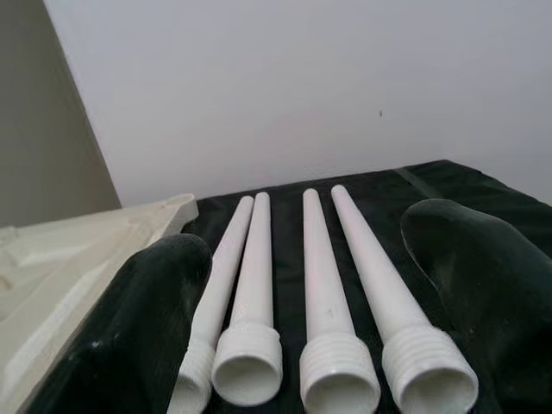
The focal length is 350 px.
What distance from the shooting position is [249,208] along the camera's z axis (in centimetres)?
51.7

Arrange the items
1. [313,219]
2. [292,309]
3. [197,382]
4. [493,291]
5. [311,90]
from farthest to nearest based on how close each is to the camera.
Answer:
[311,90] → [313,219] → [292,309] → [197,382] → [493,291]

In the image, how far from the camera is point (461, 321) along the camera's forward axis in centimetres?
7.8

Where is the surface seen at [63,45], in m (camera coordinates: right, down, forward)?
(-0.356, -0.261, 0.579)

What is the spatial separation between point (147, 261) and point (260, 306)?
21.4cm

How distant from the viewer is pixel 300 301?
318mm

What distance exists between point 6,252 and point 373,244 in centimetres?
53.5

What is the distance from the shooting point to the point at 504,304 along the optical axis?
6.3cm

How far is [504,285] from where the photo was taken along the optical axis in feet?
0.207

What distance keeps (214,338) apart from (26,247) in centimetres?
43.3

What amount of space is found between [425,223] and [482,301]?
0.025 metres

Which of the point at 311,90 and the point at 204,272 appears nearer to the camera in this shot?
the point at 204,272

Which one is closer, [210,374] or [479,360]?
[479,360]

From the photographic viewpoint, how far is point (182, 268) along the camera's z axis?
0.272 feet

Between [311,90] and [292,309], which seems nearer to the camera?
[292,309]

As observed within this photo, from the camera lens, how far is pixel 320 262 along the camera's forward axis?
12.62 inches

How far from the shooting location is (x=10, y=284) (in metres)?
0.467

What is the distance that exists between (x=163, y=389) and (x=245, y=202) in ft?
1.537

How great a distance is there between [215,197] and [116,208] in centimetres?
19.3

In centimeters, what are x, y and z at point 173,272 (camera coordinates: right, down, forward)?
(-2.3, 1.6, 7.8)

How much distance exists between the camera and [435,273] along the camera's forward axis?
8.8cm

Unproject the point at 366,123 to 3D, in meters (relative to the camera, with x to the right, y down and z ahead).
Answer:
(0.158, -0.139, 0.620)

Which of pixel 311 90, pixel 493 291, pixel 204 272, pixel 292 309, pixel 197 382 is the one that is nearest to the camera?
pixel 493 291
